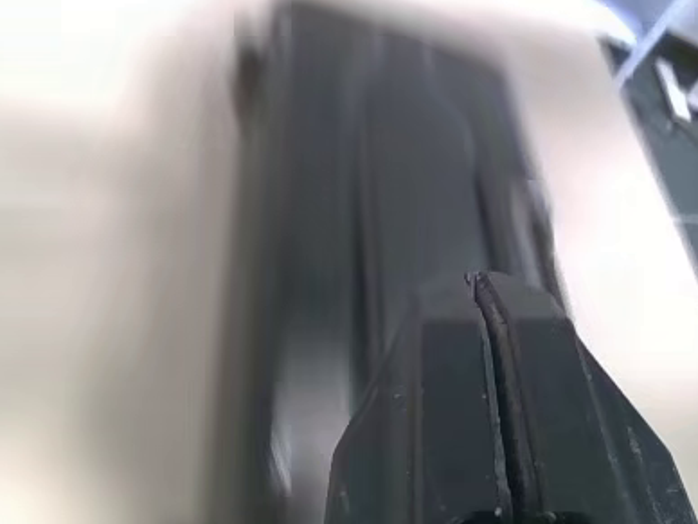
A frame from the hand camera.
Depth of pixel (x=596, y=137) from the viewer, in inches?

approx. 10.7 inches

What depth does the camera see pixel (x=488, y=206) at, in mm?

approx. 178 millimeters

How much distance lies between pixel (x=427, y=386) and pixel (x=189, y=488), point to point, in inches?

approx. 3.1 inches

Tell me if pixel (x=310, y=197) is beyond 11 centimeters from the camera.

yes

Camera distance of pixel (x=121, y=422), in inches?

approx. 5.3 inches

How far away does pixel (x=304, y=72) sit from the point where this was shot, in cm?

approx. 18.1 centimeters

